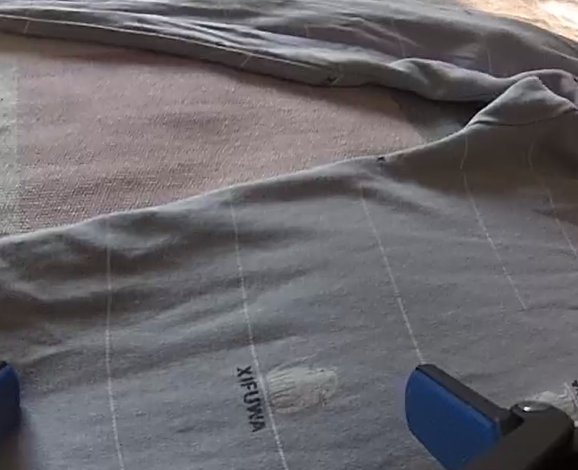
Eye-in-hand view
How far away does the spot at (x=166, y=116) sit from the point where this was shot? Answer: ~228 millimeters
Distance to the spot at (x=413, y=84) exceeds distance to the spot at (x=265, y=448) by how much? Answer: ~132 millimeters
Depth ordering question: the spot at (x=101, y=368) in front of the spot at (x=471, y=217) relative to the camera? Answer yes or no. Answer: yes
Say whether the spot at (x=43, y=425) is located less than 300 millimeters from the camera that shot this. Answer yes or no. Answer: yes
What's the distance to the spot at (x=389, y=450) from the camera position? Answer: ~154 millimeters
